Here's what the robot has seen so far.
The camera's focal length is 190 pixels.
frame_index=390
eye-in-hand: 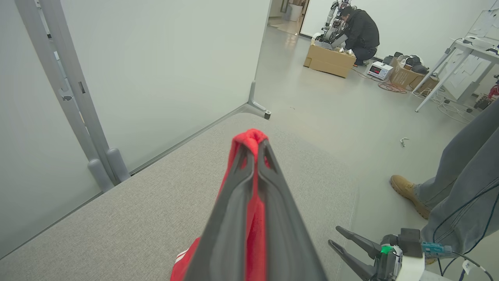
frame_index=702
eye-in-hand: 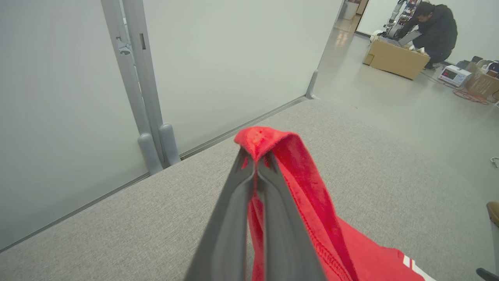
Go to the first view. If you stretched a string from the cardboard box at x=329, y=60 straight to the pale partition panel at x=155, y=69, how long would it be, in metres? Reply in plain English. Looks like 2.43 m.
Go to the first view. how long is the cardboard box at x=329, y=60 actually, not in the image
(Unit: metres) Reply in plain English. Best guess, 0.60 m.
